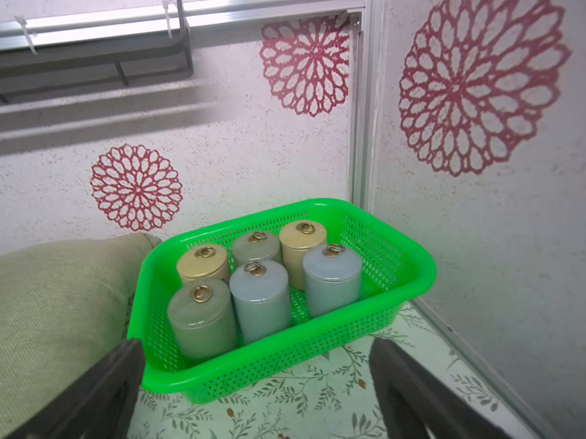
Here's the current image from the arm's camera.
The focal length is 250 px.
Which is farther from the fingertips of the gripper in this image, the grey-green tea canister seen at column 199, row 310 or the beige canister seen at column 204, row 261? Answer: the beige canister
To bring the beige canister seen at column 204, row 261 to the bright green basket seen at column 399, row 266, is the motion to the right or to the left in the image? Answer: right
